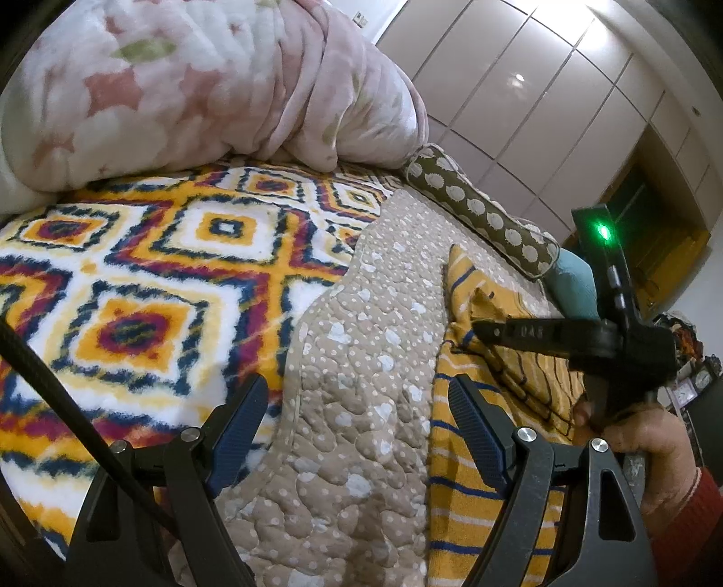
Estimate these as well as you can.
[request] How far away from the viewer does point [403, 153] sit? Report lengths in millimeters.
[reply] Approx. 519 millimetres.
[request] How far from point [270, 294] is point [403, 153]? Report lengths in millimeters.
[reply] Approx. 479 millimetres.
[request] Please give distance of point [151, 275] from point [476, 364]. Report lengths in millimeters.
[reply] Approx. 260 millimetres.
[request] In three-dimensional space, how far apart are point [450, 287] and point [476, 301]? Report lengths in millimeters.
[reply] Approx. 33 millimetres.
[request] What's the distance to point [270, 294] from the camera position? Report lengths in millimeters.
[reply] Approx. 185 millimetres.
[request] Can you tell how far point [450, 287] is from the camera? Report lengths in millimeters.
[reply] Approx. 290 millimetres.
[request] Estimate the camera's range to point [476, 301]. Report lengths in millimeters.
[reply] Approx. 274 millimetres.
